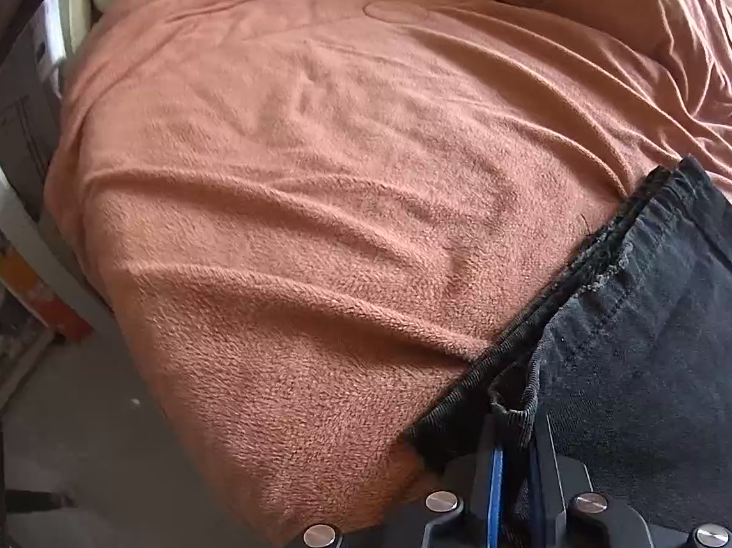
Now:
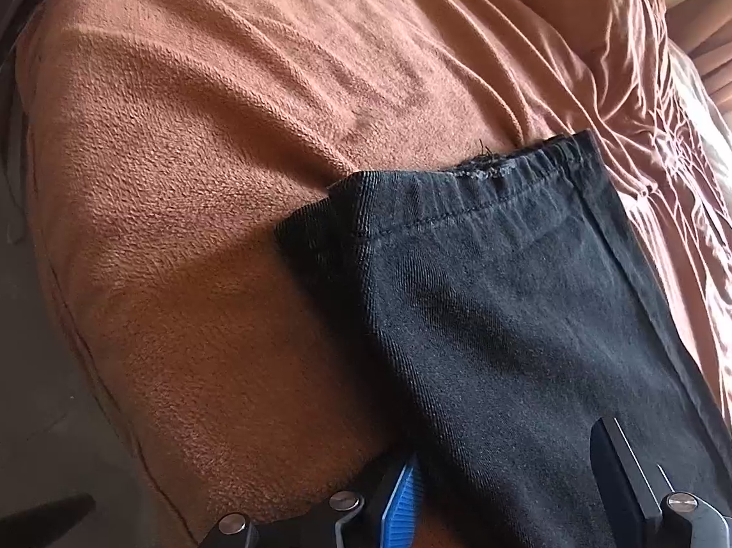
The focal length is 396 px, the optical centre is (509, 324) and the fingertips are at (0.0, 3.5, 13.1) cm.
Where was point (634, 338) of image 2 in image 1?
out of view
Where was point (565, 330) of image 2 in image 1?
[711, 401]
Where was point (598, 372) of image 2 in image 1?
out of view
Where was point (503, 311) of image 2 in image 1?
[643, 422]
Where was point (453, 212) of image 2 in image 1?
[579, 346]
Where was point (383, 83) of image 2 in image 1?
[464, 197]
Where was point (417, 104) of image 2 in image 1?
[506, 207]
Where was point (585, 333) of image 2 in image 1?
out of view
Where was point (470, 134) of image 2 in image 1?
[570, 212]
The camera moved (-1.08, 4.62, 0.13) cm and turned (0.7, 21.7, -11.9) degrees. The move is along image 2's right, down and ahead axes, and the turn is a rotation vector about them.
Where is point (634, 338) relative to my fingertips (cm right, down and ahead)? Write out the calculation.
Match in image 1: out of view, so can't triangulate
Estimated depth ≈ 24.4 cm
Right of the camera ≈ 8.0 cm
Down from the camera ≈ 0.9 cm
Offset = (right, down, depth) - fingertips = (8.0, 0.9, 24.4) - (0.0, 3.5, 13.1) = (8.0, -2.6, 11.3) cm
Is that point where the fingertips would close? no
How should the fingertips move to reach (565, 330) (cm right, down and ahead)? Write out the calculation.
Match in image 1: (711, 401)
Lens distortion: too large to triangulate
Estimated depth ≈ 17.8 cm
Right of the camera = (x - centre x) × depth / focal length = (565 - 509) × 17.8 / 396 = 2.5 cm
Down from the camera = (y - centre y) × depth / focal length = (330 - 324) × 17.8 / 396 = 0.3 cm
Offset = (right, down, depth) - fingertips = (2.5, 0.3, 17.8) - (0.0, 3.5, 13.1) = (2.5, -3.2, 4.7) cm
Is that point where the fingertips would close? no
